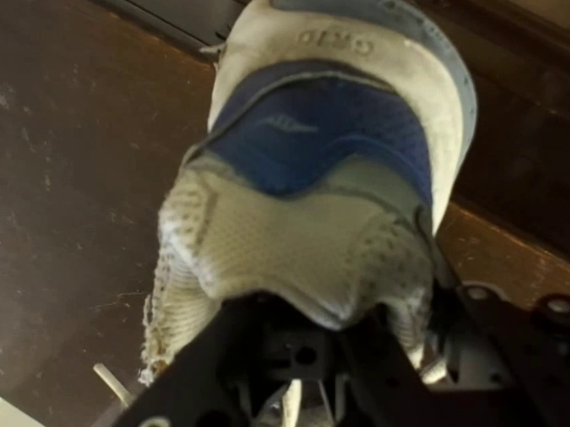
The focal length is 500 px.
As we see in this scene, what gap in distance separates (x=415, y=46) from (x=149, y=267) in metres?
0.271

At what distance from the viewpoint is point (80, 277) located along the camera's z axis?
15.95 inches

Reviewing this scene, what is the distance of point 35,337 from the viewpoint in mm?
483

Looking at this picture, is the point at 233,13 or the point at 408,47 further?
the point at 233,13

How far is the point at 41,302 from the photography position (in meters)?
0.447

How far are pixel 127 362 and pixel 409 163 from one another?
379 mm

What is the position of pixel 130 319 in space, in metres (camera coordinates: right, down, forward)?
(-0.122, 0.085, 0.405)

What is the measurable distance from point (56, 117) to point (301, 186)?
25.8cm

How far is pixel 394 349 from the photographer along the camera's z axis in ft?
0.315

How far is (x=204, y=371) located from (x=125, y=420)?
17 mm

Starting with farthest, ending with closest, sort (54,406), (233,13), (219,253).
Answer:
(54,406)
(233,13)
(219,253)

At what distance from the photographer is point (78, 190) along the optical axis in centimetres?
35.3

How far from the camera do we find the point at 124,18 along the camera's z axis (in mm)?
267

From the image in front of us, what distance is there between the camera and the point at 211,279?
0.371 ft

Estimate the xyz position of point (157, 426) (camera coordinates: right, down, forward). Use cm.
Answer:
(-2.1, 3.6, 8.5)

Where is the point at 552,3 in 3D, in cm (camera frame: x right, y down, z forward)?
(43.7, -34.5, 78.9)

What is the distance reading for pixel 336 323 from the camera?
11.0 centimetres

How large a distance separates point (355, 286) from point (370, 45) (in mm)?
71

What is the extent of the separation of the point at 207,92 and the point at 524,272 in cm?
18.4

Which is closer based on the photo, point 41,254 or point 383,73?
point 383,73

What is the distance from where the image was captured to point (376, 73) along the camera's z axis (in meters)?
0.139

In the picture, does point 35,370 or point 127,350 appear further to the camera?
point 35,370

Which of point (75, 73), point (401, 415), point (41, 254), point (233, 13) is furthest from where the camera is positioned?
point (41, 254)
